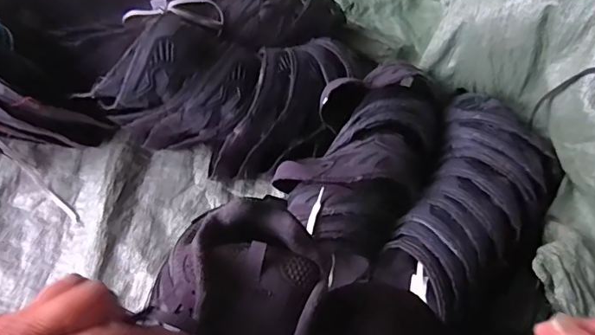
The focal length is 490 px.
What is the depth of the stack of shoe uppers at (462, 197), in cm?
71.3
